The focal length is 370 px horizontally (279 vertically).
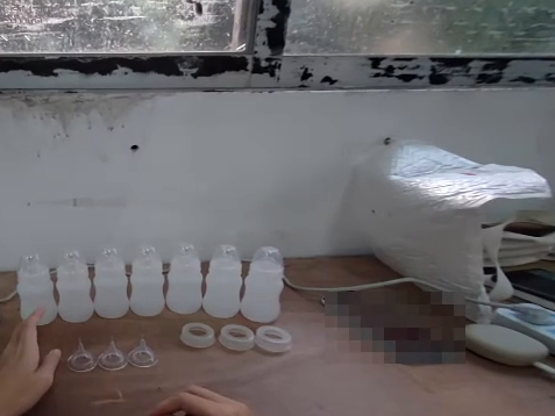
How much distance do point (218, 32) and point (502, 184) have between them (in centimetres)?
49.2

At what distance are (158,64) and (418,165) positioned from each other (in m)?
0.468

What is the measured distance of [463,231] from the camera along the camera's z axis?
58.4 centimetres

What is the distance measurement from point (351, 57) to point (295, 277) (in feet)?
1.798

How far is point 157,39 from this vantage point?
1.969 feet

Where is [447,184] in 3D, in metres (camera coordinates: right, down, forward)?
(0.203, -0.038, 0.632)

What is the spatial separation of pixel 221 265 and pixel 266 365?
0.536 ft

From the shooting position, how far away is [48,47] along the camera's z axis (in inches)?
20.75

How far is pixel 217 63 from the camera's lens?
0.652 metres

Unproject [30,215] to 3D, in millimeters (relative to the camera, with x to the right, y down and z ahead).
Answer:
(-421, 14, 559)

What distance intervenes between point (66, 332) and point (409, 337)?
453 mm

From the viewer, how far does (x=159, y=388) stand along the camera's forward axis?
0.374 meters

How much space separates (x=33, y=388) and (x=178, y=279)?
27.0 centimetres

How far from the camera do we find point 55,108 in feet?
1.684

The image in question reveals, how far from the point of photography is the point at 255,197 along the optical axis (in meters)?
0.742

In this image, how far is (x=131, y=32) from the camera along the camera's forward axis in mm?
579

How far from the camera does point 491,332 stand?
23.08 inches

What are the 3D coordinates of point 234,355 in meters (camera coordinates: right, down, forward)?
(-0.048, 0.238, 0.460)
